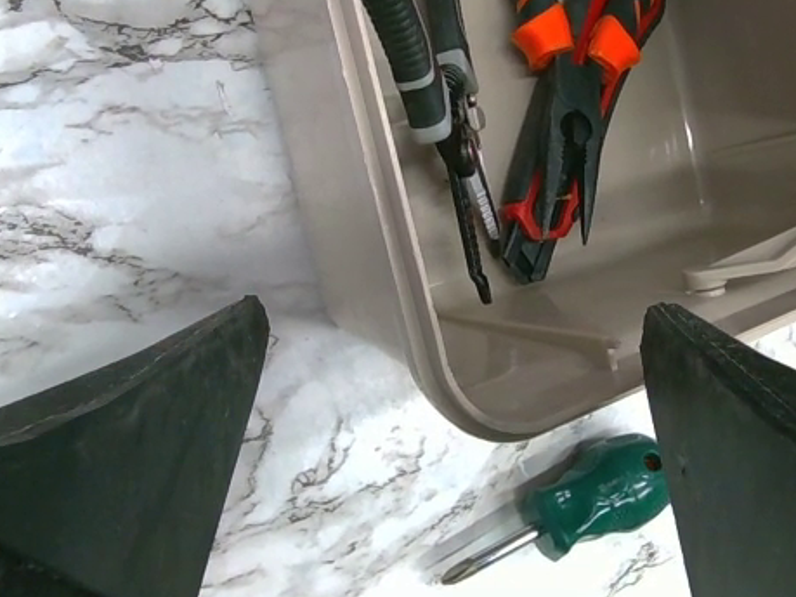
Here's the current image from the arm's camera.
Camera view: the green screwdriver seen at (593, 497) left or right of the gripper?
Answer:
right
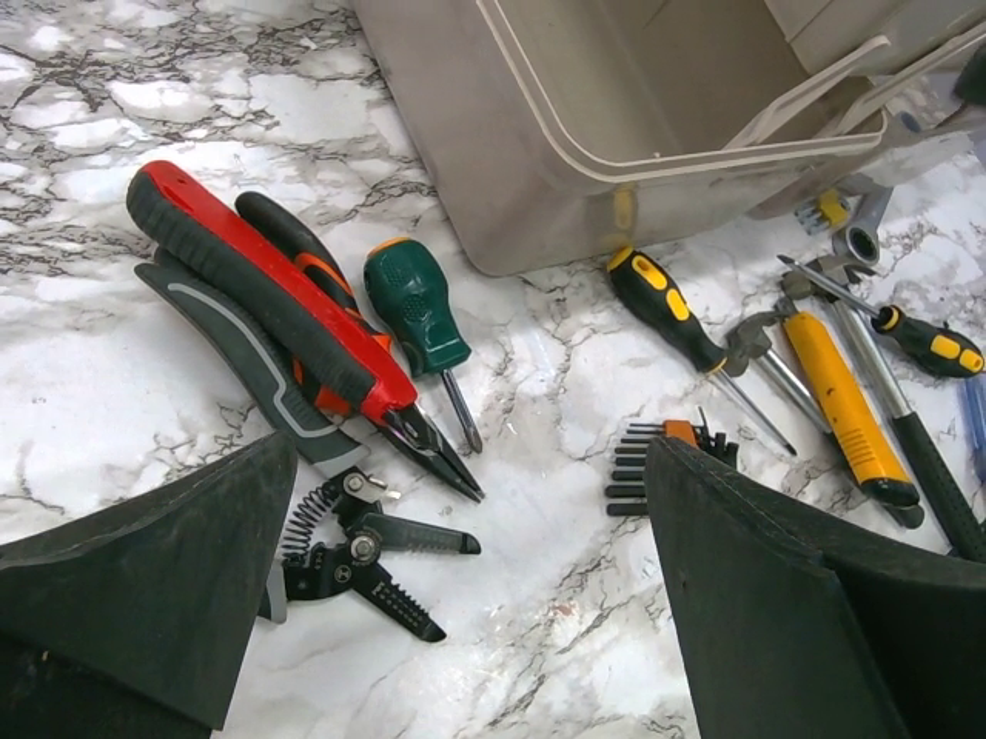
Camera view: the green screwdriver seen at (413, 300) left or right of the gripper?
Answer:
left
